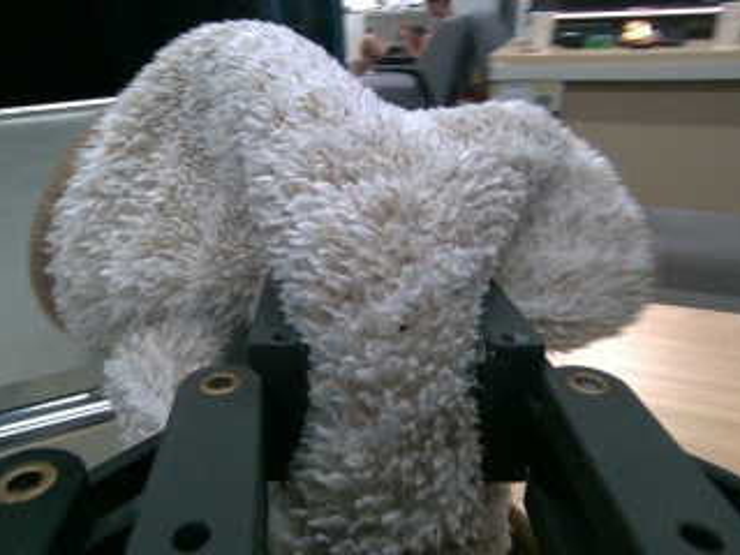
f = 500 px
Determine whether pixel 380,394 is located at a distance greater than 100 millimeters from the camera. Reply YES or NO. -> NO
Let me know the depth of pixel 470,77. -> ~352.5 centimeters
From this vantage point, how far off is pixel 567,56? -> ~138.1 centimeters
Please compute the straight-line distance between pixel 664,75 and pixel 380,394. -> ~157.4 centimeters
